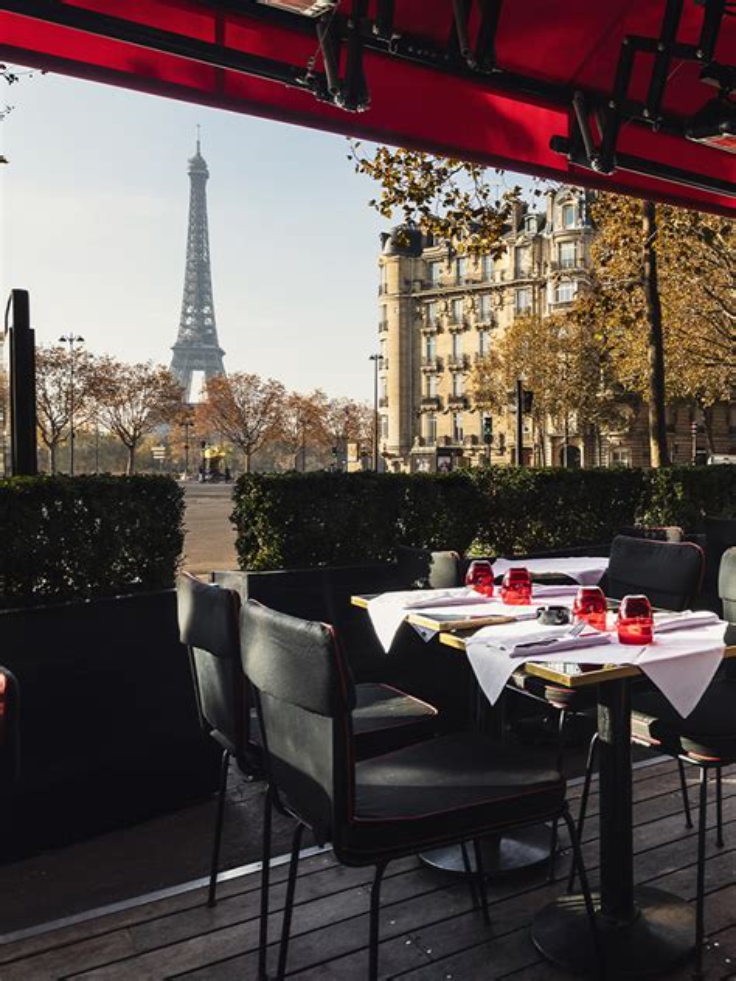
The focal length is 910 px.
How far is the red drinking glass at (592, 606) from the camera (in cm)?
330.7
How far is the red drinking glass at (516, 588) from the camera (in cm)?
378.9
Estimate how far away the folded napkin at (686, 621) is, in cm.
331.8
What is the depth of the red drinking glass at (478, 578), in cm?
405.9
